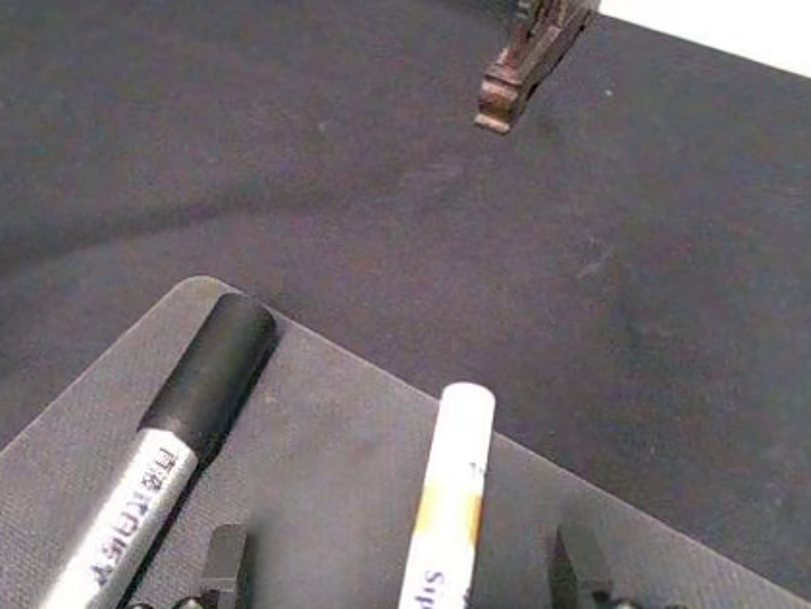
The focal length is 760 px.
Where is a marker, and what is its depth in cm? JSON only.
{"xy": [185, 424], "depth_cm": 18.8}
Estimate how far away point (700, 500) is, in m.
0.193
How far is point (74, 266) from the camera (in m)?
0.240
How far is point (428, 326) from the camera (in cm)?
22.7
